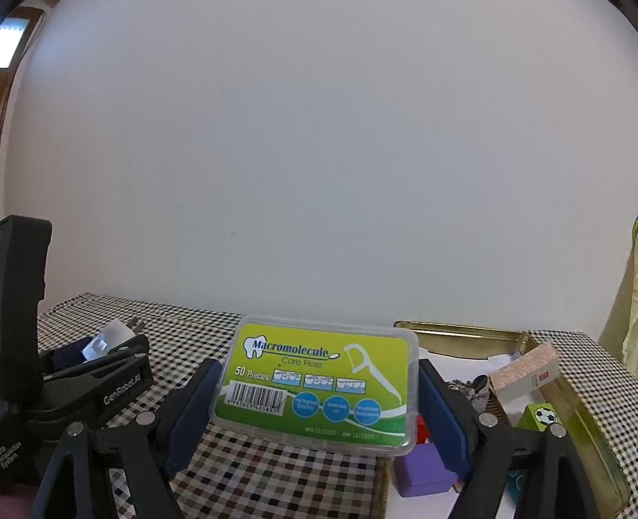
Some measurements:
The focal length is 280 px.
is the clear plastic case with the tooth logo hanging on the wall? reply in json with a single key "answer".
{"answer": "no"}
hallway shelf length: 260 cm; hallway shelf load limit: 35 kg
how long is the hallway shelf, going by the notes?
260 cm
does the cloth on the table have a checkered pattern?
yes, it does
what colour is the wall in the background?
white, slightly greyish
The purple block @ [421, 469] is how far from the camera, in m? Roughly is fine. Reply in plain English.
The estimated depth of the purple block @ [421, 469] from the camera is 0.15 meters.
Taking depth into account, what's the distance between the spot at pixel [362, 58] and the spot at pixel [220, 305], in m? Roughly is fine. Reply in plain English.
Going straight from the spot at pixel [362, 58] to the spot at pixel [220, 305] covers 0.47 meters.
